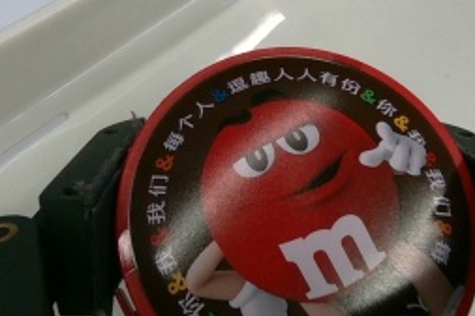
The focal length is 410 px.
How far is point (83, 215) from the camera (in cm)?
6.5
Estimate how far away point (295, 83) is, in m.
0.08
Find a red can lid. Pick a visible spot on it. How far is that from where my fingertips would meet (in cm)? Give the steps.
Where the fingertips would meet: at (280, 147), depth ≈ 11.4 cm
Red can lid: at (299, 222), depth ≈ 7.1 cm
Forward = object depth - fingertip depth = 7.1 - 11.4 = -4.3 cm
Right of the fingertips ≈ 0.0 cm
Down from the fingertips ≈ 1.0 cm
Straight-line distance = √(forward² + right² + down²) = √((-4.3)² + 0.0² + 1.0²) = 4.4 cm
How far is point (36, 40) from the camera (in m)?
0.13
